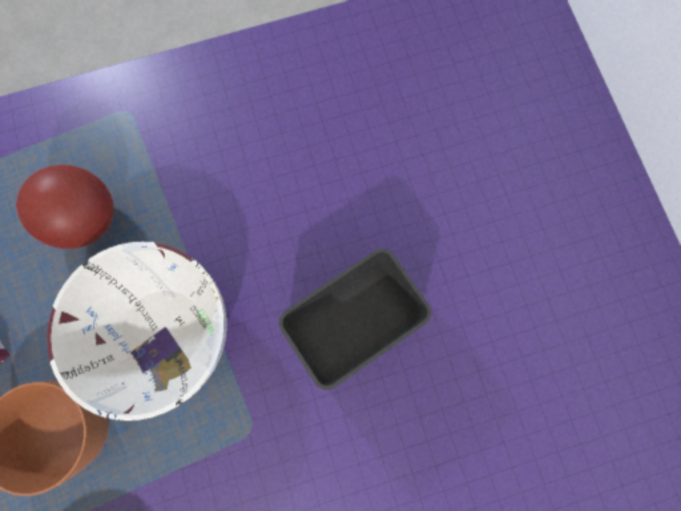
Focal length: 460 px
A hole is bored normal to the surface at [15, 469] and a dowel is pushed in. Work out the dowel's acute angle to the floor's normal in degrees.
approximately 85 degrees
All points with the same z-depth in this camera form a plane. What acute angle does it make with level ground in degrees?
approximately 11 degrees
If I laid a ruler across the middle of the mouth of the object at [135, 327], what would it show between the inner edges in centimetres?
approximately 12cm
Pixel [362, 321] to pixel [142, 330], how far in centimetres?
approximately 18cm
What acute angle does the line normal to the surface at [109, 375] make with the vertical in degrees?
approximately 52 degrees
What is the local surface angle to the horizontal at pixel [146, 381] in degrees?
approximately 44 degrees
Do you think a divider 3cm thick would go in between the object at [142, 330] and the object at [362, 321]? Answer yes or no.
yes
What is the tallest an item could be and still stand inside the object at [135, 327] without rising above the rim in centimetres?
approximately 5cm
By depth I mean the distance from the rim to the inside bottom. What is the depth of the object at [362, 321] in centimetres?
approximately 5cm
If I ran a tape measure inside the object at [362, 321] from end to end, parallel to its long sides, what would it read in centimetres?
approximately 9cm
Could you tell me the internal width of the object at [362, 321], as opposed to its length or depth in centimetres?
approximately 6cm
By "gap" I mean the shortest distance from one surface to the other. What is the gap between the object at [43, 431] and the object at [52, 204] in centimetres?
approximately 10cm
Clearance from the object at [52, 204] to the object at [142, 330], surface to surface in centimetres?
approximately 3cm
